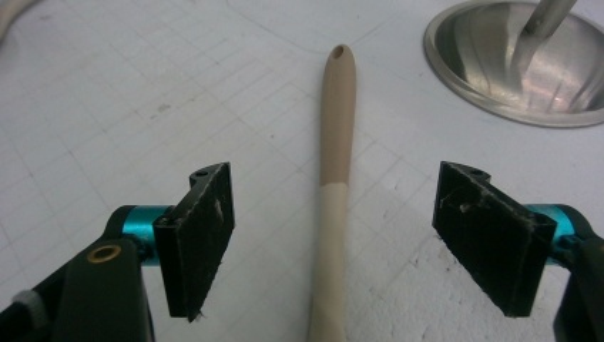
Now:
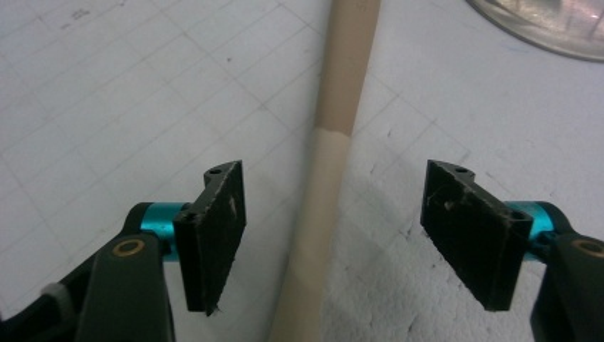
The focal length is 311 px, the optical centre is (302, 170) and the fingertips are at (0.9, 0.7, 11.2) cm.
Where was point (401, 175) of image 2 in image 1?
[407, 218]
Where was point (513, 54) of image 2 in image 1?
[487, 124]
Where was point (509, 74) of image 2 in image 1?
[486, 140]
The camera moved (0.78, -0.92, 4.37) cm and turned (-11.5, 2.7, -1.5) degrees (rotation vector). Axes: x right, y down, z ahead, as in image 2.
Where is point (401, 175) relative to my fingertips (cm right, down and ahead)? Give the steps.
Same point in image 1: (407, 218)
Lens distortion: small
Without the rotation = (407, 218) rotated by (11.5, -2.7, 1.5) degrees = (389, 157)
Disparity in y = 157 - 175 = -18 px
Pixels from centre = 157 - 170 = -13 px
Depth = (focal length * move down - pixels from centre * move ahead) / disparity = (311 * (-0.92) - (-13) * 4.37) / (-18) = (-286.12 - (-56.81)) / (-18) = -229.31 / (-18) = 12.7 cm
Right of the camera = (x - centre x) * depth / focal length = (401 - 302) * 12.7 / 311 = 4.0 cm
Down from the camera = (y - centre y) * depth / focal length = (175 - 170) * 12.7 / 311 = 0.2 cm
Offset = (right, down, depth) - fingertips = (4.0, 0.2, 12.7) - (0.9, 0.7, 11.2) = (3.1, -0.5, 1.5) cm
Between the fingers? no
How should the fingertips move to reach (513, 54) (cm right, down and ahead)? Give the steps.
Same point in image 1: (487, 124)
Lens distortion: small
Without the rotation = (487, 124) rotated by (11.5, -2.7, 1.5) degrees = (478, 64)
Disparity in x = 478 - 513 = -35 px
Pixels from centre = 478 - 302 = 176 px
Depth = (focal length * move right - pixels from centre * move ahead) / disparity = (311 * 0.78 - 176 * 4.37) / (-35) = (242.58 - 769.12) / (-35) = -526.54 / (-35) = 15.0 cm
Right of the camera = (x - centre x) * depth / focal length = (513 - 302) * 15.0 / 311 = 10.2 cm
Down from the camera = (y - centre y) * depth / focal length = (54 - 170) * 15.0 / 311 = -5.6 cm
Offset = (right, down, depth) - fingertips = (10.2, -5.6, 15.0) - (0.9, 0.7, 11.2) = (9.3, -6.3, 3.8) cm
Between the fingers? no
